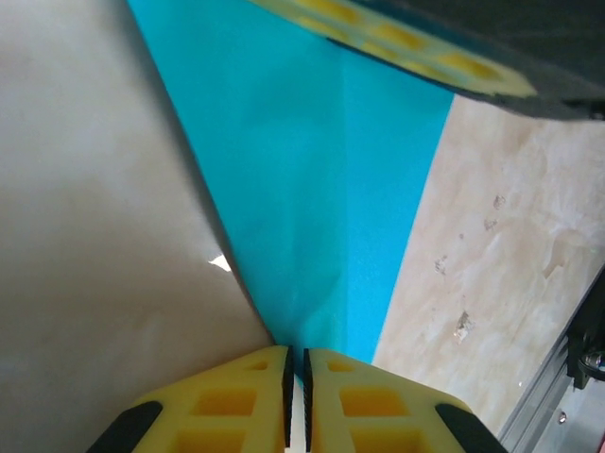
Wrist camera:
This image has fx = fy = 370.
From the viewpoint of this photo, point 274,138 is 8.4 cm away.
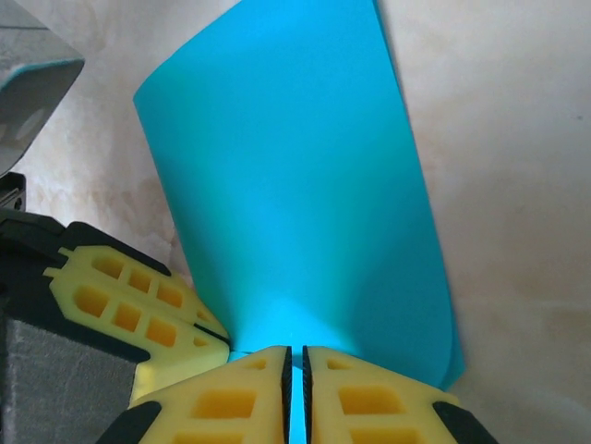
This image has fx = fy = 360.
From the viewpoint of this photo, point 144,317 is 11.6 cm away.
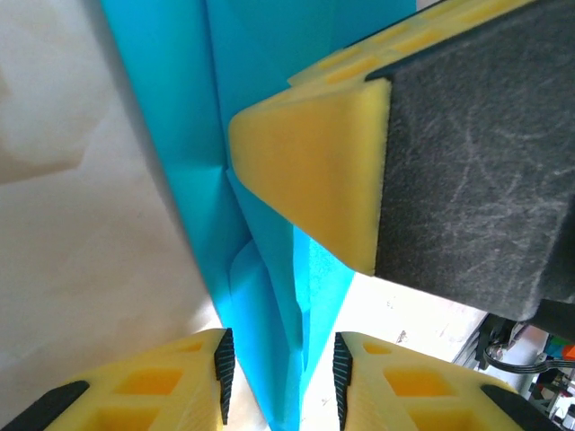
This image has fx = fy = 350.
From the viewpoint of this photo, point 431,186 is 5.3 cm away.
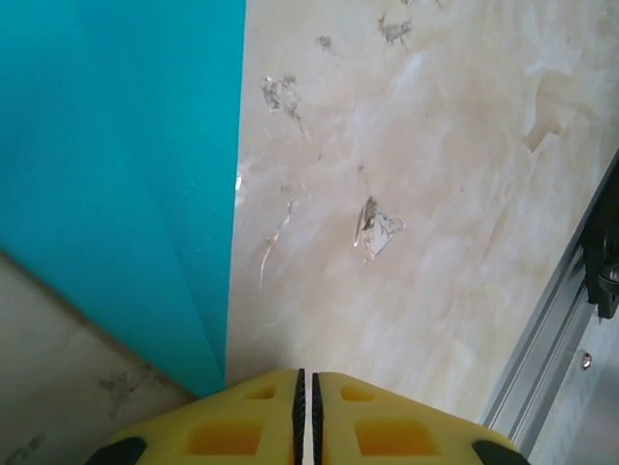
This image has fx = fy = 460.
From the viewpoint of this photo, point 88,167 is 6.2 cm away.
